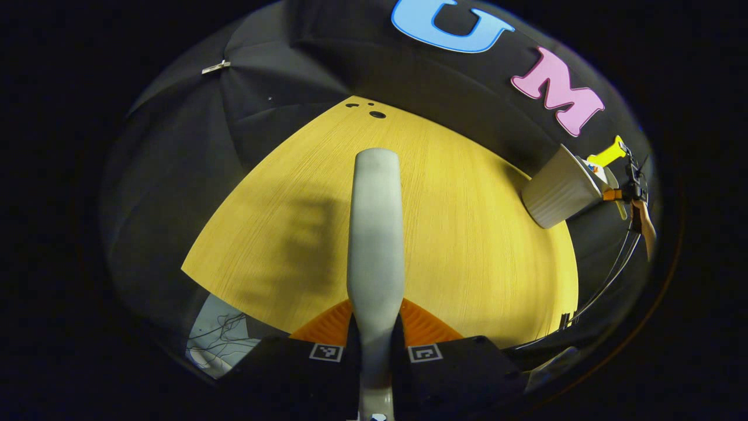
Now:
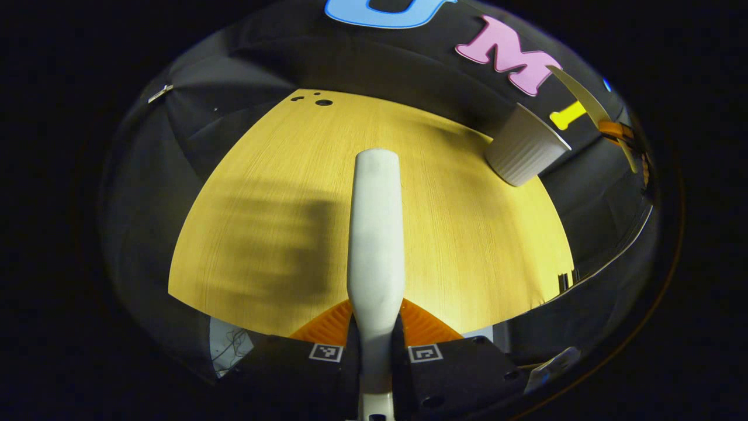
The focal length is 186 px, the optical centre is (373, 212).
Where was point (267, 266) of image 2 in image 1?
[304, 266]
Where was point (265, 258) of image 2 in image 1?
[304, 257]
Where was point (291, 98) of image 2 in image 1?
[346, 103]
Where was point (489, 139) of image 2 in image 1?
[528, 178]
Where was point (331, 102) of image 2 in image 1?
[384, 115]
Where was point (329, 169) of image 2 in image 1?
hidden
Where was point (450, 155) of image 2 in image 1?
[490, 187]
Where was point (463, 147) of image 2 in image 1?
[503, 183]
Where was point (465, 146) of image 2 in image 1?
[504, 182]
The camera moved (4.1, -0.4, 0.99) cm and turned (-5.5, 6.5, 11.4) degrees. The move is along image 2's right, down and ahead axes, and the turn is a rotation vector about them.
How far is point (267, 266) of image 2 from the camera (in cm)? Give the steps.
Match in image 1: (304, 266)
Lens distortion: too large to triangulate
Depth ≈ 21.2 cm
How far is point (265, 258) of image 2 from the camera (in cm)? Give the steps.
Match in image 1: (304, 257)
Lens distortion: too large to triangulate
Depth ≈ 21.7 cm
